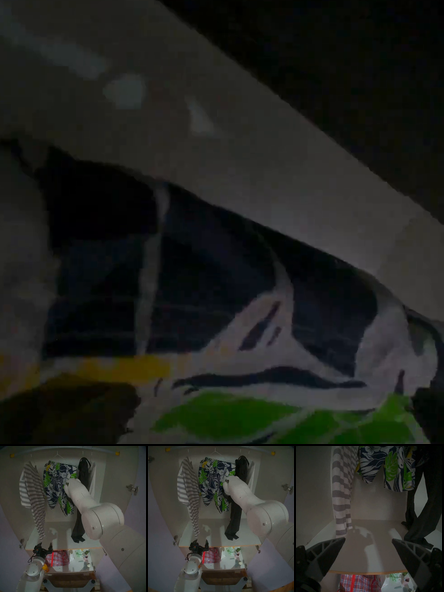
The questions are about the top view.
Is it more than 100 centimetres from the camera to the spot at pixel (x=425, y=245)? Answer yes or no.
no

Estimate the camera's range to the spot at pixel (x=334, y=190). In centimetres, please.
around 49 centimetres

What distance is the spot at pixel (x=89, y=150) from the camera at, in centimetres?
around 35 centimetres

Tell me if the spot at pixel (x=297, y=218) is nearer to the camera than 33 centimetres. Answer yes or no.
no

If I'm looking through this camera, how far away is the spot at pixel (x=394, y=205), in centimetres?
around 54 centimetres

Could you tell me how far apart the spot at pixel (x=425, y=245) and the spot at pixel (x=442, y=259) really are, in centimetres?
around 3 centimetres

